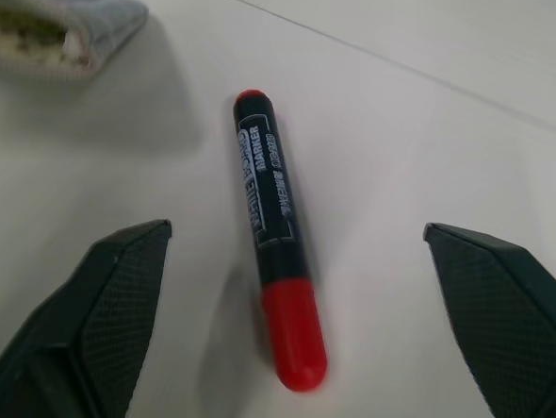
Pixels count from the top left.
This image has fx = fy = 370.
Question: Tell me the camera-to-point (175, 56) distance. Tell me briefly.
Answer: The distance from the camera to point (175, 56) is 7.8 in.

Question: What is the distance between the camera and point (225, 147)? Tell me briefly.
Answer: From the viewpoint of this photo, point (225, 147) is 6.6 in away.

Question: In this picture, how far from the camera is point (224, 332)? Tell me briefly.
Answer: Measured from the camera, point (224, 332) is 4.8 in away.

